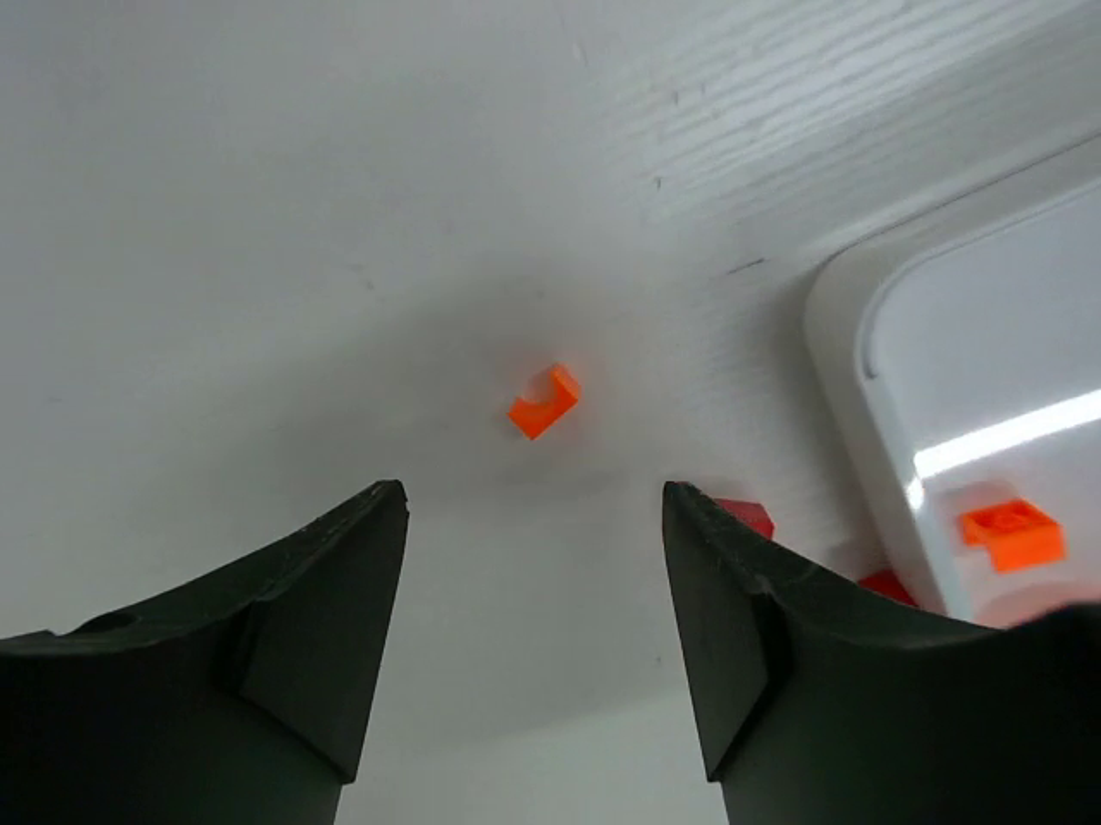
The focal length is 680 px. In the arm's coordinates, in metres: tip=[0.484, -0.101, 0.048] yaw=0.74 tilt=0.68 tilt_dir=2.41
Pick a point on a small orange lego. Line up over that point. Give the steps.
Small orange lego: pixel (1022, 537)
Going straight down, the gripper lands at: (544, 455)
Offset right in the picture ≈ 0.116 m
Offset up in the picture ≈ -0.014 m
Picture right, in the arm's axes = (cos(yaw), sin(yaw)) = (cos(0.74), sin(0.74)) = (0.738, 0.674)
Picture up, in the arm's axes = (-sin(yaw), cos(yaw)) = (-0.674, 0.738)
Move = offset right × picture right + offset up × picture up = 0.116 × (0.738, 0.674) + (-0.014) × (-0.674, 0.738) = (0.095, 0.068) m
Goal = tip + move = (0.484, -0.101) + (0.095, 0.068) = (0.579, -0.033) m
Length of the move = √(0.095² + 0.068²) = 0.117 m
Lined up to begin with (within 0.02 m)? 0.117 ≥ 0.02, so no
